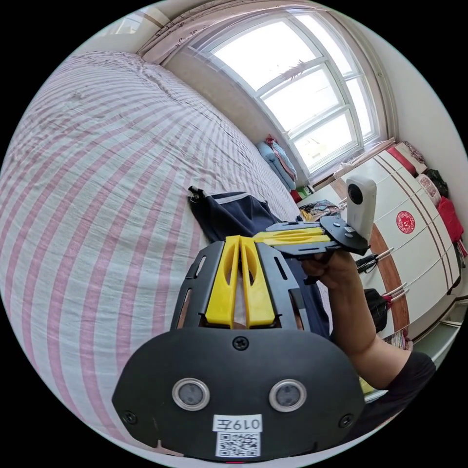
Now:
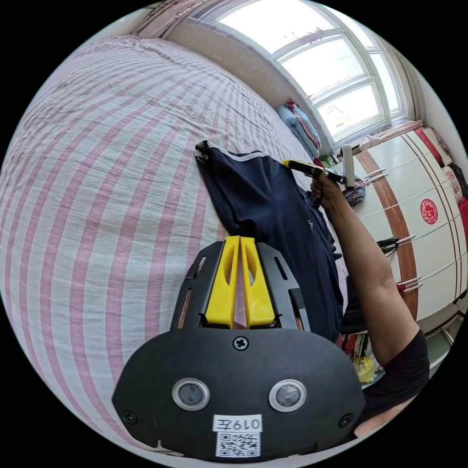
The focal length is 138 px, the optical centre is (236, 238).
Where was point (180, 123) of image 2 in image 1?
[178, 163]
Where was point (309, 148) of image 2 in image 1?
[286, 181]
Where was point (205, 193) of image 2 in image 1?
[199, 226]
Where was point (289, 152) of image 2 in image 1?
[267, 187]
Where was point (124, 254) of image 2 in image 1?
[137, 266]
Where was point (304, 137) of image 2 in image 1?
[281, 171]
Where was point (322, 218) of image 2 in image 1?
hidden
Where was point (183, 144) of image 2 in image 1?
[181, 182]
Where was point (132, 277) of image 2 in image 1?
[144, 285]
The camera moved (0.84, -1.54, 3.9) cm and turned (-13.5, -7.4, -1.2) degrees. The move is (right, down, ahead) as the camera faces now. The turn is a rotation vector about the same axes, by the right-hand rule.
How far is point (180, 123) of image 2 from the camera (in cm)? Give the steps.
In image 1: (178, 163)
Lens distortion: too large to triangulate
Estimated depth ~ 15.8 cm
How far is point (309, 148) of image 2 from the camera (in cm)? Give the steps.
In image 1: (286, 181)
Lens distortion: too large to triangulate
Estimated depth ~ 107.9 cm
